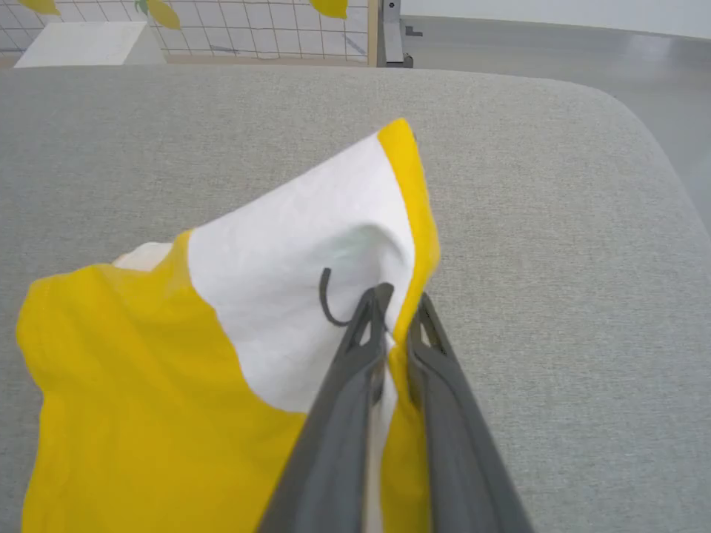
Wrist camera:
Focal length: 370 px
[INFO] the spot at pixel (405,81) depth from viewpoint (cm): 34.3
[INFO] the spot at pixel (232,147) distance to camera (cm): 28.7
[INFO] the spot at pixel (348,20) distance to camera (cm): 74.1
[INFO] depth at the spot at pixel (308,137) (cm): 29.5
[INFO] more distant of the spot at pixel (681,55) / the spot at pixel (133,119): spot at pixel (681,55)
